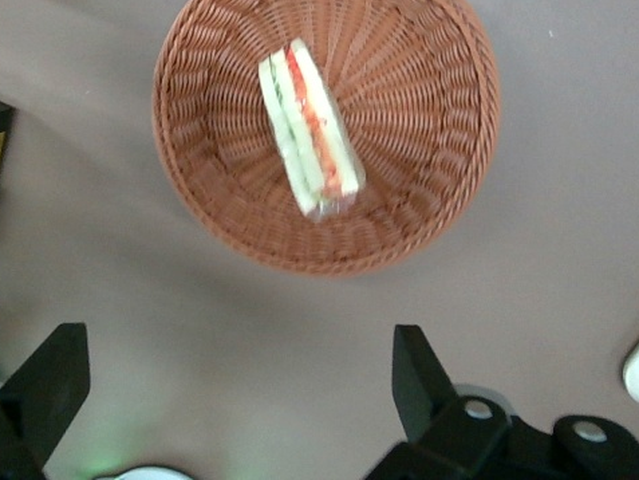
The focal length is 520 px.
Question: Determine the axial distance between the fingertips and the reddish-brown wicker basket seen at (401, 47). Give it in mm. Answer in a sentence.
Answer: Moving straight along its axis, the tool tip reaches the level of the reddish-brown wicker basket seen at (401, 47) after 312mm.

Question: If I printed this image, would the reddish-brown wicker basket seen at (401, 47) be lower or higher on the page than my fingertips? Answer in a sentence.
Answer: The reddish-brown wicker basket seen at (401, 47) is higher in the image.

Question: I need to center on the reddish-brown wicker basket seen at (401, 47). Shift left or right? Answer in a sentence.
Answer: Relative to my fingers, the reddish-brown wicker basket seen at (401, 47) is on my right.

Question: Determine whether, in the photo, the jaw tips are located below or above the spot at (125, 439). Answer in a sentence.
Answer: In the photo, the jaw tips are above the spot at (125, 439).

